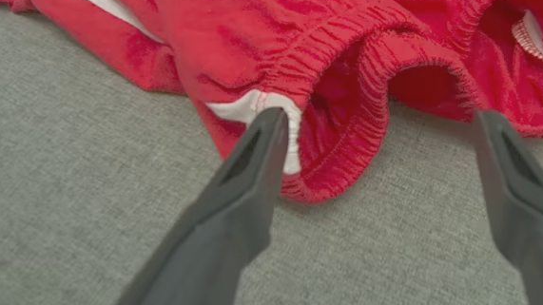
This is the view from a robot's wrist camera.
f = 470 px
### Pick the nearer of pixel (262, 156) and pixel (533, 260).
pixel (533, 260)

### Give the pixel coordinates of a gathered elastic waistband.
(364, 55)

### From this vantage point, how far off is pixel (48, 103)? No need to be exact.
0.22 metres

